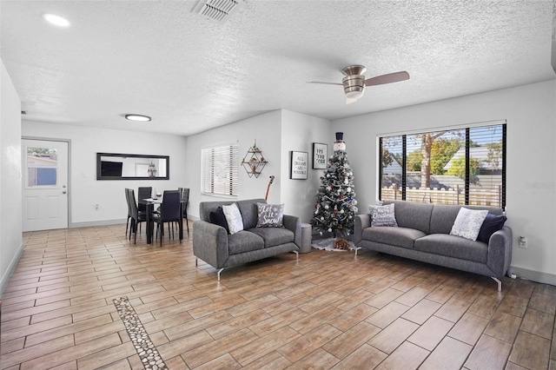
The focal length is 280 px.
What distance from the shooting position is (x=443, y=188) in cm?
462

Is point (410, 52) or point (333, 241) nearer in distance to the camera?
point (410, 52)

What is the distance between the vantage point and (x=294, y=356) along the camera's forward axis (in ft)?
6.68

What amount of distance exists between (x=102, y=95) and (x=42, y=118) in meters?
2.91

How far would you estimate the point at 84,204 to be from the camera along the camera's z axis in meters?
7.09

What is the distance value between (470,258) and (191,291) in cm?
340

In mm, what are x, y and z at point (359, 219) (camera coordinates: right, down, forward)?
(1378, 582, 4723)

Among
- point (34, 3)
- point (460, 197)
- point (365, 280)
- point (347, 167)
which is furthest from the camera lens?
point (347, 167)

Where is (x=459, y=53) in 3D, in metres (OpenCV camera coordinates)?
(1.86, -1.35, 2.86)

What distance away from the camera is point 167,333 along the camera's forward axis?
2.30 m

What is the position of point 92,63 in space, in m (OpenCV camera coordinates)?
(-2.13, -1.39, 3.20)

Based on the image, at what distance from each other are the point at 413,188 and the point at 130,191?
5488 millimetres

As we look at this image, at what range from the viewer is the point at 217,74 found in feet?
11.6

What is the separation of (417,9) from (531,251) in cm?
353

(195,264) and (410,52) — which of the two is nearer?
(410,52)

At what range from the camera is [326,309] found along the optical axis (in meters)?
2.76

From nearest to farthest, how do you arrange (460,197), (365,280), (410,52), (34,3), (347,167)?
1. (34,3)
2. (410,52)
3. (365,280)
4. (460,197)
5. (347,167)

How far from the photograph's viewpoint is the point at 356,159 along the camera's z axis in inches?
226

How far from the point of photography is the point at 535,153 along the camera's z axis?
367cm

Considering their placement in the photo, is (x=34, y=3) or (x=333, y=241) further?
(x=333, y=241)

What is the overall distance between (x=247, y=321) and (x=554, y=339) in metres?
2.56

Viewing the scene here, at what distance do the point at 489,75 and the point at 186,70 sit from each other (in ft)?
12.3

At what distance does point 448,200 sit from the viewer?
179 inches
